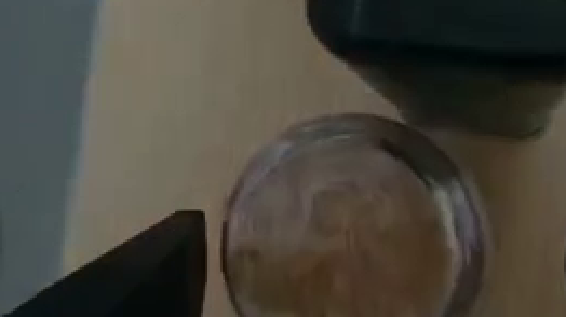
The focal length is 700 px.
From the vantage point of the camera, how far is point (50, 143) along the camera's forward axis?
1235 mm

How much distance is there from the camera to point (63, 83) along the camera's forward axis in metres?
1.232

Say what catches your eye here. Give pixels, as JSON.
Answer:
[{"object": "small brownish jar", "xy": [346, 249]}]

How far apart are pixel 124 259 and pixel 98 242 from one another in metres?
0.076

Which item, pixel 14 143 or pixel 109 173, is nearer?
pixel 109 173

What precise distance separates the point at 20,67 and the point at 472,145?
48.72 inches

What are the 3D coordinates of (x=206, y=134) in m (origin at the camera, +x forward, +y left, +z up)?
(0.154, 0.016, 0.005)

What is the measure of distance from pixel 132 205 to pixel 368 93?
2.27 inches

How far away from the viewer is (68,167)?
1.223 m

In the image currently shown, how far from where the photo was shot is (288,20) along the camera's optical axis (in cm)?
14.9

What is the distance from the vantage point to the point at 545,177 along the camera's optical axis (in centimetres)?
13.3

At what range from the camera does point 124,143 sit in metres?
0.159

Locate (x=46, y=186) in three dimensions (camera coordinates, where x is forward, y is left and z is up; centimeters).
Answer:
(123.4, 40.3, -4.6)

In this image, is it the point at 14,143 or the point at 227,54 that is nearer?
the point at 227,54

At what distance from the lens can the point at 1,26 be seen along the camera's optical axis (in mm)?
1277

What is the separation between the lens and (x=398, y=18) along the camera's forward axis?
0.211ft

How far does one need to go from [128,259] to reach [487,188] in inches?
3.02
